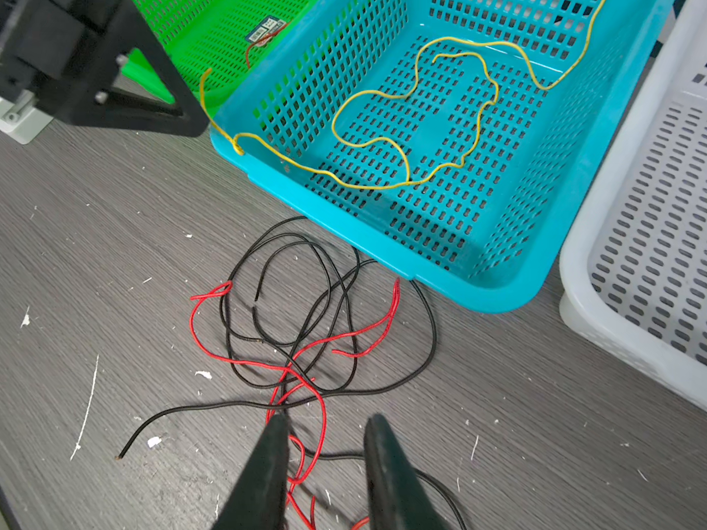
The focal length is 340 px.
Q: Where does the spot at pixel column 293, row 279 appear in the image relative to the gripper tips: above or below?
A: The spot at pixel column 293, row 279 appears above the gripper tips in the image.
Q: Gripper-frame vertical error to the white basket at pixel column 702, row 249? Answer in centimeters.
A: Go 4.9 centimeters down.
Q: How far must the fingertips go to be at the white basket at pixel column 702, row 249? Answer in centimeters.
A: My estimate: 36.1 centimeters.
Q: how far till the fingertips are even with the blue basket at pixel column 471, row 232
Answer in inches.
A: 8.7 inches ahead.
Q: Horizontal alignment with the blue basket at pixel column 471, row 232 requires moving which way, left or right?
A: For the blue basket at pixel column 471, row 232, it's right.
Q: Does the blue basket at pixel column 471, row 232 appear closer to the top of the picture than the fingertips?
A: Yes.
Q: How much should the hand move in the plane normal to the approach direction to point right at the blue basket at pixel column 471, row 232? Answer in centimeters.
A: The gripper should go 12.5 centimeters right and 5.1 centimeters down.
